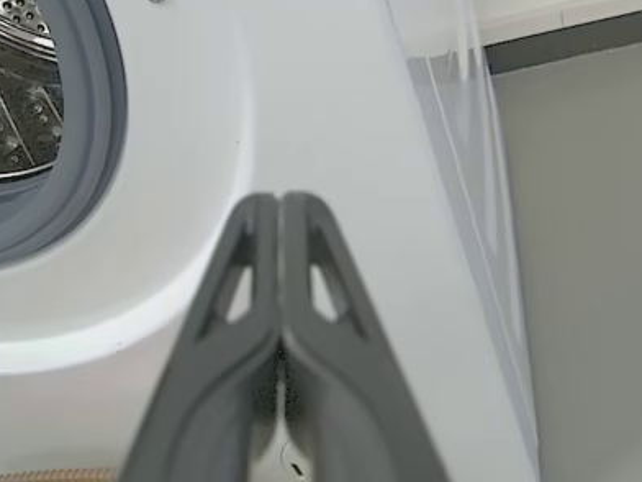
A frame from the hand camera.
(1) Tell me the distance between the camera and pixel (287, 45). Give it in meters.
Solution: Approximately 0.347 m
(2) Tell me the distance between the camera and pixel (521, 13). Give it in meters.
Solution: Approximately 0.969 m
(3) Tell me the distance between the camera and pixel (15, 207). Give it in meters.
Solution: Approximately 0.491 m
(4) Tell me the distance between the camera and pixel (92, 40). Give it in meters.
Solution: Approximately 0.376 m
(5) Tell me the distance between the camera and pixel (33, 79). Give it in meters.
Solution: Approximately 0.830 m
(6) Tell me the distance between the camera and pixel (262, 61). Give it in meters.
Solution: Approximately 0.355 m
(7) How far away does pixel (534, 218) sit from the point where this was shot in meters?
Solution: Approximately 0.838 m
